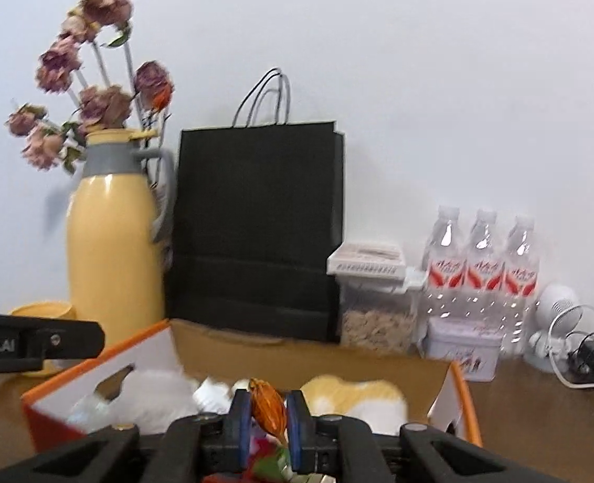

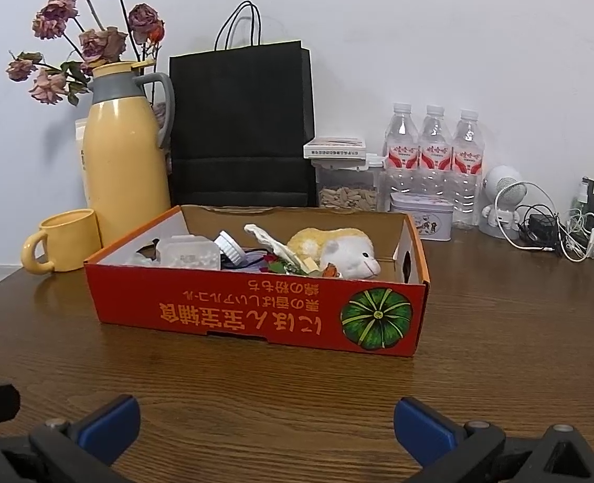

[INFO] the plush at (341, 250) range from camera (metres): 0.397
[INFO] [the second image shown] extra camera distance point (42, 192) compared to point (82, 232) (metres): 0.376
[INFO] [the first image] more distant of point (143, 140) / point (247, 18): point (247, 18)
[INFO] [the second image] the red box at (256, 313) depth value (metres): 0.335
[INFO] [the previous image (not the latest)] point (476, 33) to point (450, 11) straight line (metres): 0.058
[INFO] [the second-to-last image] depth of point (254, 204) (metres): 0.565
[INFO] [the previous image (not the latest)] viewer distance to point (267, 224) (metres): 0.559
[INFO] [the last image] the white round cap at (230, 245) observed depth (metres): 0.416
